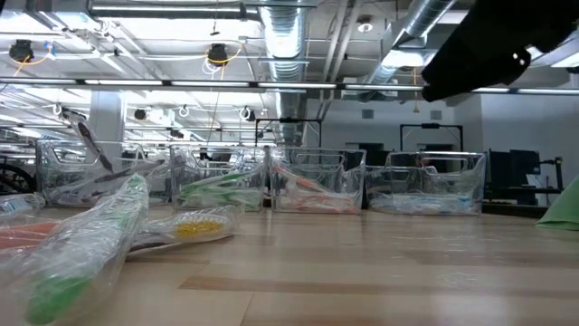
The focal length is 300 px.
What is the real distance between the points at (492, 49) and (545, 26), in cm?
2.8
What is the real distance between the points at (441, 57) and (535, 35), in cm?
5.5
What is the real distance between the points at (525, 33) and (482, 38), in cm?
2.4
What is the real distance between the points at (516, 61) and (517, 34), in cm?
11.8
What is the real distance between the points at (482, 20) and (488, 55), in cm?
2.7
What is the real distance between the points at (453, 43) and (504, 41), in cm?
3.1
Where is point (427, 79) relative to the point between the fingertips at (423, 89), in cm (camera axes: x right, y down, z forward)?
-0.9, -0.1, -2.6
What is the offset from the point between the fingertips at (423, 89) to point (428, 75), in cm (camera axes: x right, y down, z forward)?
-0.9, -0.4, -2.7
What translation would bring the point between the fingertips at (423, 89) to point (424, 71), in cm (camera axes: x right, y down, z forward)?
-1.1, -0.8, -2.5
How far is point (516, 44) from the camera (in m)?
0.197
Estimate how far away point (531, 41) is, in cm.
19.8
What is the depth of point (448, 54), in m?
0.218
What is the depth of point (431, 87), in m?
0.273
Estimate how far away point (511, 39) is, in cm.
19.4
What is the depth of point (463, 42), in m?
0.211
